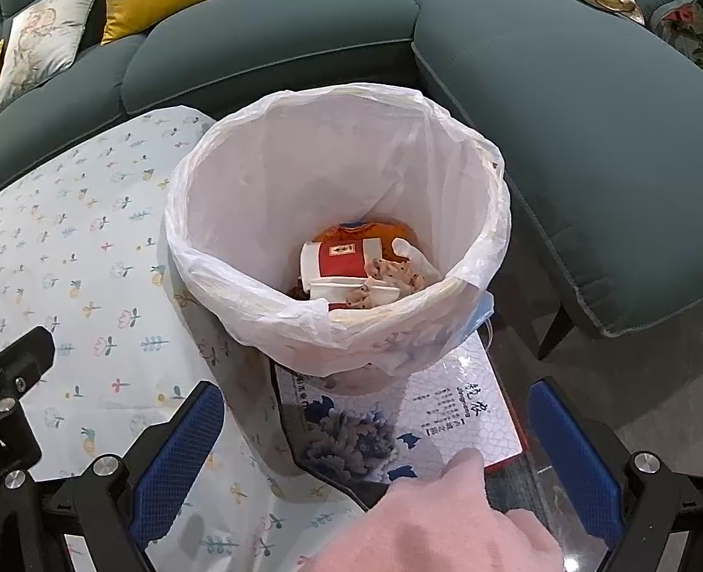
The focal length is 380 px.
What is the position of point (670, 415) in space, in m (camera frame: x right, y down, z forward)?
(0.645, 0.272, 0.534)

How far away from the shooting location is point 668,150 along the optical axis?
365 millimetres

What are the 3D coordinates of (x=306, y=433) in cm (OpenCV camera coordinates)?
(-5.4, 17.1, 41.6)

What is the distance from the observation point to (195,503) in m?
0.176

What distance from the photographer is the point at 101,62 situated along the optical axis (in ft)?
2.311

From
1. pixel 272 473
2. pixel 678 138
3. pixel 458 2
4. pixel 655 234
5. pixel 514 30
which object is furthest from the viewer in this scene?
pixel 458 2

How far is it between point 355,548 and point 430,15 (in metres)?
0.869

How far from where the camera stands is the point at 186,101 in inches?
27.60

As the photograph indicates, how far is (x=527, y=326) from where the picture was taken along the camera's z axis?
675mm

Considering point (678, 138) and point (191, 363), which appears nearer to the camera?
point (191, 363)

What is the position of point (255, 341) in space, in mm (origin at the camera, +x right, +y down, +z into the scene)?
(-56, 32, 215)

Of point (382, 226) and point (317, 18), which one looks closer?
point (382, 226)

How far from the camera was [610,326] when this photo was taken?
347 millimetres

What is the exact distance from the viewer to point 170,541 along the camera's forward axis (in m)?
0.165

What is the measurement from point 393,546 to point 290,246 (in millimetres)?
346

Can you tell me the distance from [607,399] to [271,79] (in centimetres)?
95.2

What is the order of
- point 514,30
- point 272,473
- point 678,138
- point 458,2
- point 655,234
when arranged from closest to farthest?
point 272,473, point 655,234, point 678,138, point 514,30, point 458,2

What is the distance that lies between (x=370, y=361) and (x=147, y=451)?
16.1cm

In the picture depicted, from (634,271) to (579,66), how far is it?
36.9 cm

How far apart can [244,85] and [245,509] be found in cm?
78.5

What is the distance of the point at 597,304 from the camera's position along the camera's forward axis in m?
0.354

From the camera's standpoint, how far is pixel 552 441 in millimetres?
91
